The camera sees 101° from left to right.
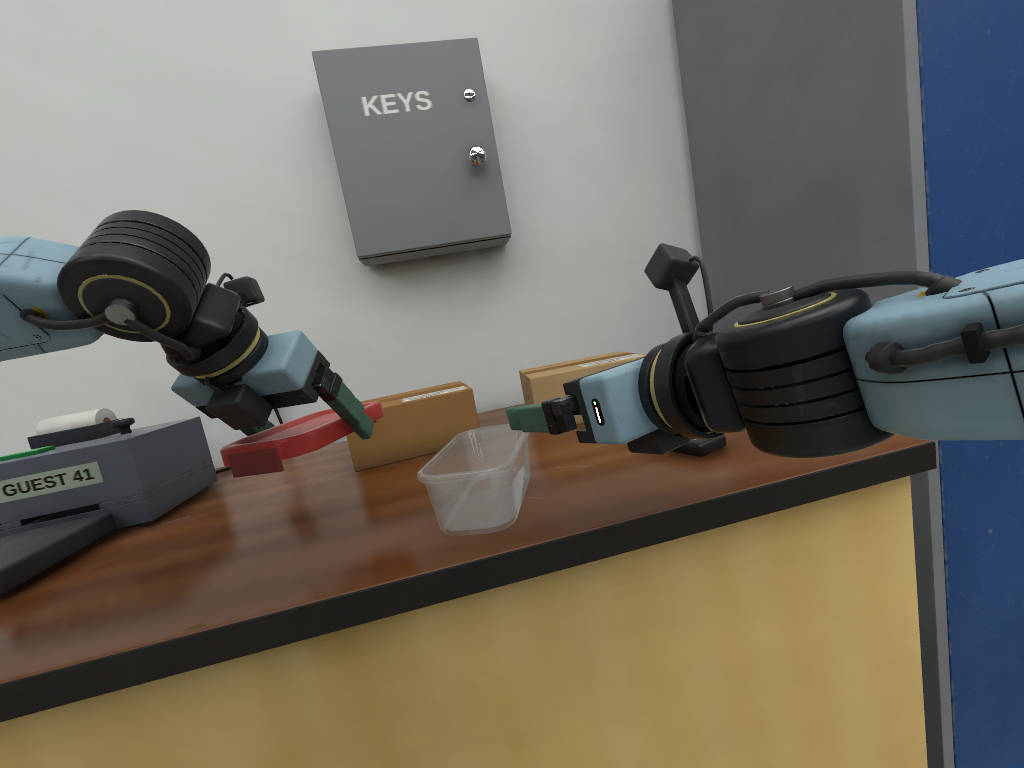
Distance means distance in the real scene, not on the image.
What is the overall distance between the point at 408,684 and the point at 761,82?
1007 mm

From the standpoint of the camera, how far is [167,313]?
0.929 ft

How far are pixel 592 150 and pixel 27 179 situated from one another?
108.0 centimetres

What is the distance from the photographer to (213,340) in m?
0.315

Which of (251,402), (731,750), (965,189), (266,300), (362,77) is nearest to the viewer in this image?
(251,402)

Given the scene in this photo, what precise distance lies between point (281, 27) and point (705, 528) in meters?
1.104

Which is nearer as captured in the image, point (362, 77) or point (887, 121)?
point (887, 121)

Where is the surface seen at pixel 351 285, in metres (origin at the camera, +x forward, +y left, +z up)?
(0.876, 0.333, 0.204)

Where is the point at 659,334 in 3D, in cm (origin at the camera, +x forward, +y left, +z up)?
(99.7, -34.9, 11.7)

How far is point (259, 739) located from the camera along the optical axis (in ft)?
1.102

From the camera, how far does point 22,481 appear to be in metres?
0.535

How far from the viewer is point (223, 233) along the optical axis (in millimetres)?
828

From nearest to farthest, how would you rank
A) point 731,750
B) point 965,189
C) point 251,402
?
point 251,402
point 731,750
point 965,189

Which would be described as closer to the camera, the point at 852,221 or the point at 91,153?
the point at 852,221

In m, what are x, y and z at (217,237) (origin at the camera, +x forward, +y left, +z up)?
(0.827, 0.577, 0.287)

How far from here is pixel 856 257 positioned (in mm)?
632

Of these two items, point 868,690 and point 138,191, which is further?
point 138,191

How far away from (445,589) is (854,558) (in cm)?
39.7

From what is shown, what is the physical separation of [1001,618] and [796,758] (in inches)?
19.98

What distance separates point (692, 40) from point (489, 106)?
1.520 ft

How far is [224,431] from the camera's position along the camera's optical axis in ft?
2.835

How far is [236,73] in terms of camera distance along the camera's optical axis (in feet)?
2.638

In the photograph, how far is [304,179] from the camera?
84.1cm
